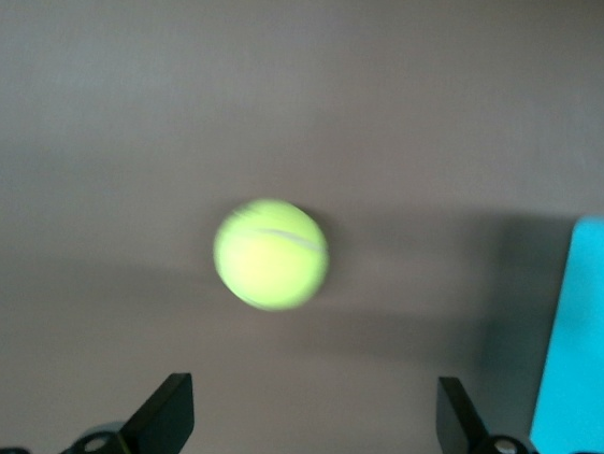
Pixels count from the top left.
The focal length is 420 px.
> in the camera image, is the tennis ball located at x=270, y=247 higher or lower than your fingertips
higher
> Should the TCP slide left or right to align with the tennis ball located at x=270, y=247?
left
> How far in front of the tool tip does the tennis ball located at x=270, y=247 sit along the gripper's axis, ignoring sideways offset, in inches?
4 in
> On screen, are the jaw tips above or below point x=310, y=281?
below
